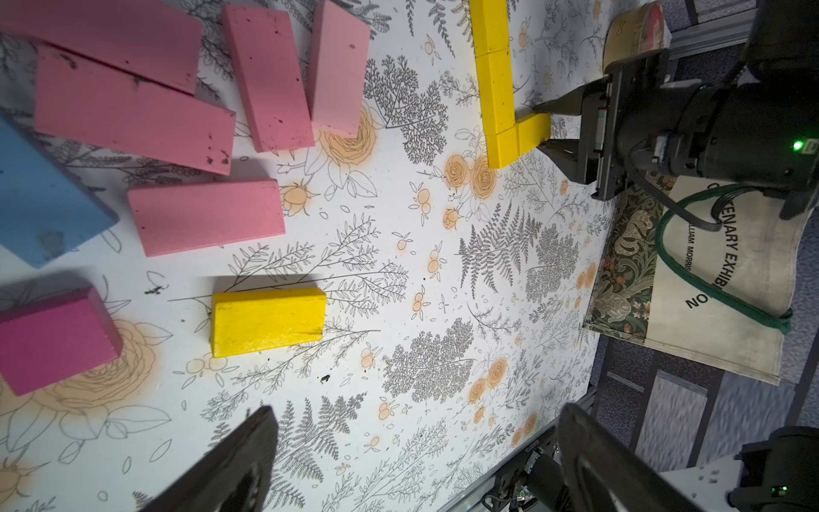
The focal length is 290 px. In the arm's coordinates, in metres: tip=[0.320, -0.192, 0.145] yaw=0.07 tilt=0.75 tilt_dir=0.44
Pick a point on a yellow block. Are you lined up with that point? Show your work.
Yellow block: at (260, 321)
Spot straight below the gripper: (295, 311)
Offset right in the image ≈ -0.020 m
Offset up in the image ≈ 0.000 m
Image right, in the arm's axes = (cos(yaw), sin(yaw)) = (cos(0.07), sin(0.07)) = (0.998, 0.070)
Image up, in the arm's axes = (-sin(yaw), cos(yaw)) = (-0.070, 0.998)
Move = offset right × image right + offset up × image up = -0.020 × (0.998, 0.070) + 0.000 × (-0.070, 0.998) = (-0.020, -0.001) m
New position = tip + move = (0.320, -0.192) + (-0.020, -0.001) = (0.300, -0.193) m
Length of the move = √((-0.020)² + (-0.001)²) = 0.02002 m
Lined up (within 0.02 m)? 0.02002 ≥ 0.02, so no
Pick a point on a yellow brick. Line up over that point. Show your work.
Yellow brick: at (493, 62)
Spot straight below the gripper: (295, 311)
Offset right in the image ≈ 0.173 m
Offset up in the image ≈ 0.163 m
Image right, in the arm's axes = (cos(yaw), sin(yaw)) = (cos(0.07), sin(0.07)) = (0.998, 0.070)
Image up, in the arm's axes = (-sin(yaw), cos(yaw)) = (-0.070, 0.998)
Move = offset right × image right + offset up × image up = 0.173 × (0.998, 0.070) + 0.163 × (-0.070, 0.998) = (0.161, 0.175) m
New position = tip + move = (0.320, -0.192) + (0.161, 0.175) = (0.481, -0.017) m
Length of the move = √(0.161² + 0.175²) = 0.238 m
Lined up to begin with (within 0.02 m)? 0.238 ≥ 0.02, so no
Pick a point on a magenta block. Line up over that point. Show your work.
Magenta block: at (257, 29)
Spot straight below the gripper: (295, 311)
Offset right in the image ≈ -0.007 m
Offset up in the image ≈ 0.139 m
Image right, in the arm's axes = (cos(yaw), sin(yaw)) = (cos(0.07), sin(0.07)) = (0.998, 0.070)
Image up, in the arm's axes = (-sin(yaw), cos(yaw)) = (-0.070, 0.998)
Move = offset right × image right + offset up × image up = -0.007 × (0.998, 0.070) + 0.139 × (-0.070, 0.998) = (-0.017, 0.138) m
New position = tip + move = (0.320, -0.192) + (-0.017, 0.138) = (0.303, -0.054) m
Length of the move = √((-0.017)² + 0.138²) = 0.139 m
Lined up to begin with (within 0.02 m)? 0.139 ≥ 0.02, so no
